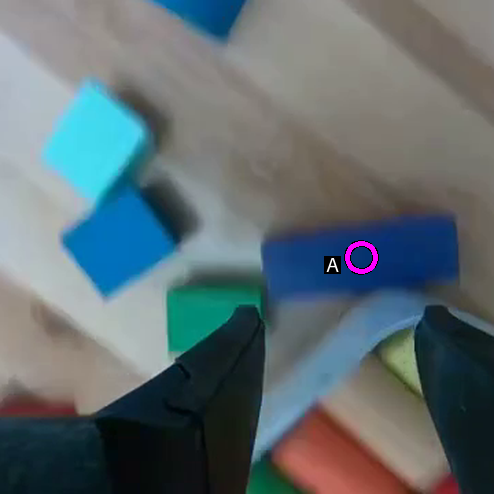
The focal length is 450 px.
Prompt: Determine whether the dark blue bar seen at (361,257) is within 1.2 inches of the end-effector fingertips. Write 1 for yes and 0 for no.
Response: 0

